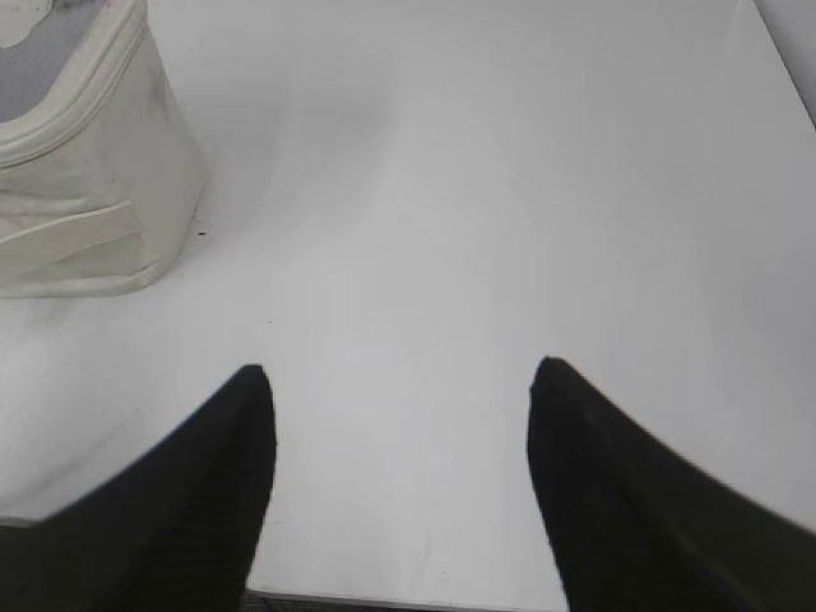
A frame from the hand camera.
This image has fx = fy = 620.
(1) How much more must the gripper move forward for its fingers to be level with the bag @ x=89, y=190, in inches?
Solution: 8.4 in
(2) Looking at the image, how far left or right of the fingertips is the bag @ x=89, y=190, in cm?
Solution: left 15.5 cm
